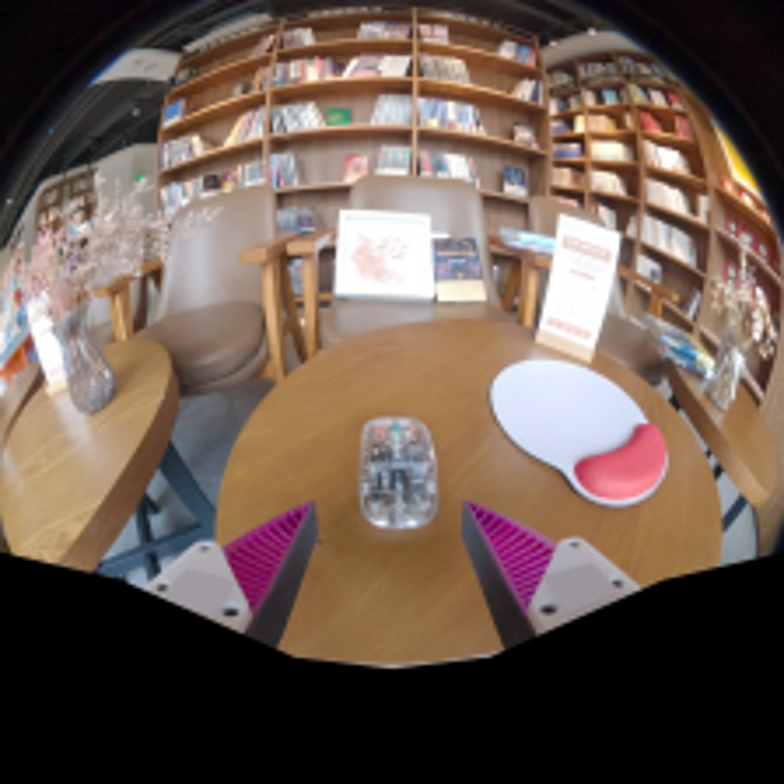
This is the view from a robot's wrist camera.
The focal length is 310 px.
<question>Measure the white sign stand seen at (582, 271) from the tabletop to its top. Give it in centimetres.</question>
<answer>21.0</answer>
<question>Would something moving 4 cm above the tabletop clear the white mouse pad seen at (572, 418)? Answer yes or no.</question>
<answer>Yes</answer>
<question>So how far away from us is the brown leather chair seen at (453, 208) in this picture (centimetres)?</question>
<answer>89.9</answer>
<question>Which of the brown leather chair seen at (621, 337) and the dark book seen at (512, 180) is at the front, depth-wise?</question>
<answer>brown leather chair</answer>
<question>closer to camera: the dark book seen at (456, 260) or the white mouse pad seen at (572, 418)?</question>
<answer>white mouse pad</answer>
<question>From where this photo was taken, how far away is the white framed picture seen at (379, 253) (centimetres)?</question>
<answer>87.3</answer>
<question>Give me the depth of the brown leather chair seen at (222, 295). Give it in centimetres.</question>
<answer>90.2</answer>
